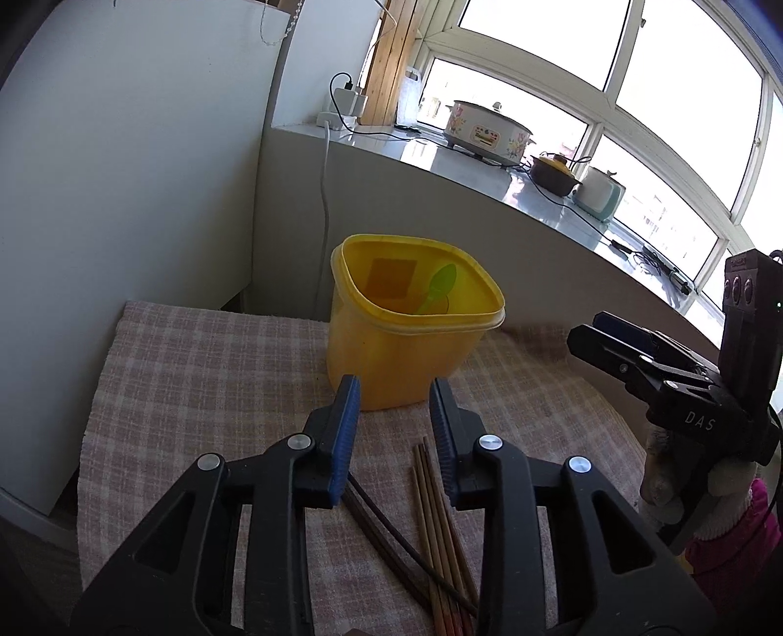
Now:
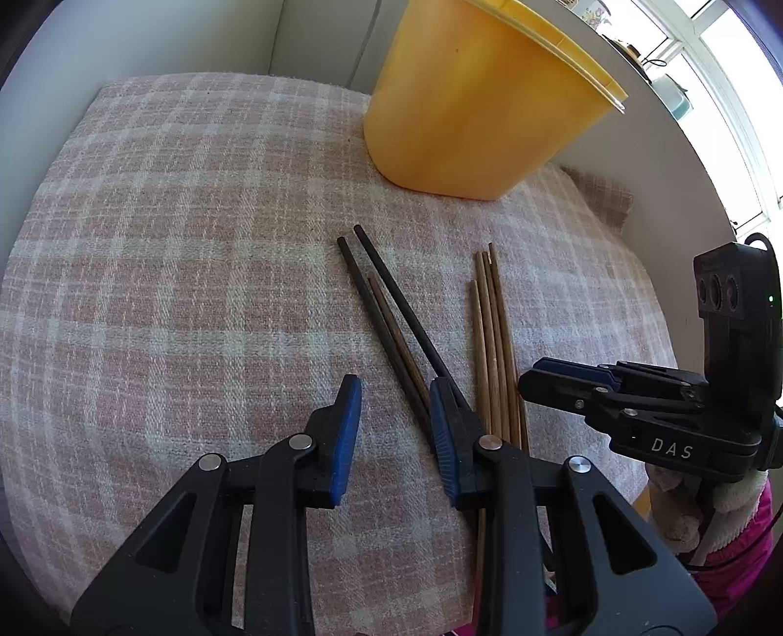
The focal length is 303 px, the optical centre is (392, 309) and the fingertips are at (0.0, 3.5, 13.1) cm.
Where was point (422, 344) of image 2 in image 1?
[376, 513]
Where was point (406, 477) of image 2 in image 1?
[377, 587]
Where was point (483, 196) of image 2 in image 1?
[416, 403]
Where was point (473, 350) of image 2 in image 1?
[415, 510]
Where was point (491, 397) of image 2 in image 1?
[429, 538]
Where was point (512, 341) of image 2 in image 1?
[441, 498]
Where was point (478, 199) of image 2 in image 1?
[415, 402]
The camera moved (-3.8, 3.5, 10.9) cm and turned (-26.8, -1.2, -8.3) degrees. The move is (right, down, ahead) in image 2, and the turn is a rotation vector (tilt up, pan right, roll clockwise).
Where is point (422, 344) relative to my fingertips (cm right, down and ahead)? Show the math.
Match in image 1: (376, 513)
Lens distortion: too large to triangulate
Depth ≈ 14.1 cm
Right of the camera = (x − centre x) × depth / focal length = (422 − 392) × 14.1 / 303 = 1.4 cm
Down from the camera = (y − centre y) × depth / focal length = (344 − 309) × 14.1 / 303 = 1.6 cm
Offset = (right, down, depth) − fingertips = (1.4, 1.6, 14.1) − (0.0, 3.5, 13.1) = (1.4, -1.9, 1.0) cm
Would closing now pinch that exact spot? maybe
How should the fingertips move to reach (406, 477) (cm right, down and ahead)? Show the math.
Match in image 1: (377, 587)
Lens distortion: too large to triangulate
Depth ≈ 12.3 cm
Right of the camera ≈ 0.6 cm
Down from the camera ≈ 7.7 cm
Offset = (right, down, depth) − fingertips = (0.6, 7.7, 12.3) − (0.0, 3.5, 13.1) = (0.6, 4.2, -0.8) cm
Would closing now pinch that exact spot? no
